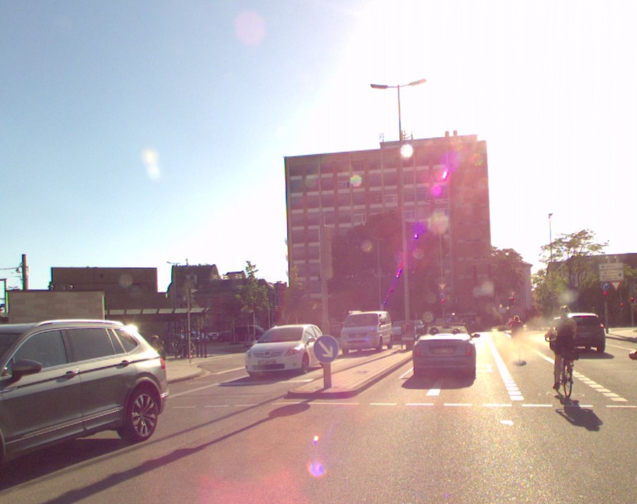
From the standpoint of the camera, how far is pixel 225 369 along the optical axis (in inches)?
818

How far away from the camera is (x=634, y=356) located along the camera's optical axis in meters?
4.70

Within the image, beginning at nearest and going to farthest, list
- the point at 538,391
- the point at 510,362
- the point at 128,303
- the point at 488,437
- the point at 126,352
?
the point at 488,437
the point at 126,352
the point at 538,391
the point at 510,362
the point at 128,303

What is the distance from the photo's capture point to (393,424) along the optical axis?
809cm

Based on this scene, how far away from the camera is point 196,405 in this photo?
36.9ft

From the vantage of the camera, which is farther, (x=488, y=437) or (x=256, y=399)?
(x=256, y=399)

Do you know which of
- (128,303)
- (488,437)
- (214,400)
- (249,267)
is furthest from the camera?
(128,303)

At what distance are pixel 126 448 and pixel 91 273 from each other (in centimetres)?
5129

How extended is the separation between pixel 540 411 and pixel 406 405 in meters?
2.26

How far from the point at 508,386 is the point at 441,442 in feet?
19.2

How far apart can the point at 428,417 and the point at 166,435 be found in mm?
3862

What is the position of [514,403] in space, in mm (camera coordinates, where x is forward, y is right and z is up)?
(9607, 3493, -2638)

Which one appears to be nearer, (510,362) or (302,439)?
(302,439)

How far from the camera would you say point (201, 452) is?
22.2ft

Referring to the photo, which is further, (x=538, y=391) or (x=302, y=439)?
(x=538, y=391)

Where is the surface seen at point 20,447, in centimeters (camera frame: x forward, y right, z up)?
(592, -298, -197)

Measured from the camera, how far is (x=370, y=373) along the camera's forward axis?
14.6 meters

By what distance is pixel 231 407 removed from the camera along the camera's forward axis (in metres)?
10.6

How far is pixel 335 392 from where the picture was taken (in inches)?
448

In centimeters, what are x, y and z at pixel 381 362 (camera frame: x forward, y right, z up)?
(1827, 211, -356)

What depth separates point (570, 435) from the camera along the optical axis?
22.5 feet

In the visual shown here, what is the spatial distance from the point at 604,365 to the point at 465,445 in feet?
38.7

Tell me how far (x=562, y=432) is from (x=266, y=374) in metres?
11.8
